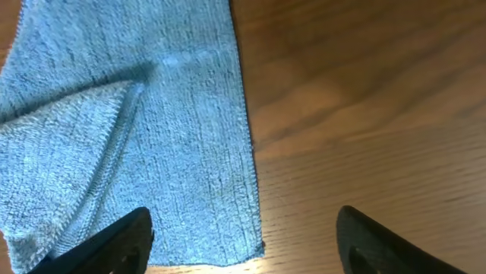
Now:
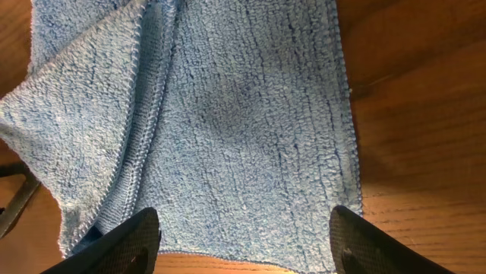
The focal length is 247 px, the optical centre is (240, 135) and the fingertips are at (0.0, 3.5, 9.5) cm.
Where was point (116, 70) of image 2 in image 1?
[95, 127]
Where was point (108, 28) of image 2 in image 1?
[93, 99]
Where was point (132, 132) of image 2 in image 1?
[98, 170]
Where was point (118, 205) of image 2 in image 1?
[74, 229]
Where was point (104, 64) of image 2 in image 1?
[84, 122]
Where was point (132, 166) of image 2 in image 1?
[93, 196]
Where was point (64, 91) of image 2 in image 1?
[43, 139]
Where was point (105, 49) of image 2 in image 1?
[88, 112]
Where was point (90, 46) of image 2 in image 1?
[75, 108]
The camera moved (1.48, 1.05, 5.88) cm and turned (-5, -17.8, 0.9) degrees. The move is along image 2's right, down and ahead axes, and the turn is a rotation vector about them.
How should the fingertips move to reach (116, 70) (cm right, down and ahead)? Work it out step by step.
Match in image 1: (95, 127)
Lens distortion: small
Without the rotation = (95, 127) rotated by (5, 17.8, -0.9) degrees = (184, 109)
Shift in x = 184 - 116 = 68 px
Pixels from centre = 184 - 240 = -56 px
Depth = (focal length * move right - pixels from centre * move ahead) / shift = (247 * 1.48 - (-56) * 5.88) / 68 = (365.56 - (-329.28)) / 68 = 694.84 / 68 = 10.2 cm
Right of the camera = (x - centre x) * depth / focal length = (116 - 240) * 10.2 / 247 = -5.1 cm
Down from the camera = (y - centre y) * depth / focal length = (70 - 135) * 10.2 / 247 = -2.7 cm
From the fingertips = (right, down, depth) - fingertips = (-5.1, -2.7, 10.2) - (0.0, 3.5, 9.5) = (-5.1, -6.2, 0.7) cm
If I closed now, would that point be between the fingertips? no
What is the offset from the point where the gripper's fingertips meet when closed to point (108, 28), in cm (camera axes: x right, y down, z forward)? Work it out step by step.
Match in image 1: (93, 99)
Lens distortion: small
Without the rotation = (93, 99) rotated by (5, 17.8, -0.9) degrees = (181, 84)
Shift in x = 181 - 108 = 73 px
Pixels from centre = 181 - 240 = -59 px
Depth = (focal length * move right - pixels from centre * move ahead) / shift = (247 * 1.48 - (-59) * 5.88) / 73 = (365.56 - (-346.92)) / 73 = 712.48 / 73 = 9.8 cm
Right of the camera = (x - centre x) * depth / focal length = (108 - 240) * 9.8 / 247 = -5.2 cm
Down from the camera = (y - centre y) * depth / focal length = (28 - 135) * 9.8 / 247 = -4.2 cm
From the fingertips = (right, down, depth) - fingertips = (-5.2, -4.2, 9.8) - (0.0, 3.5, 9.5) = (-5.2, -7.7, 0.3) cm
If I closed now, would that point be between the fingertips? no
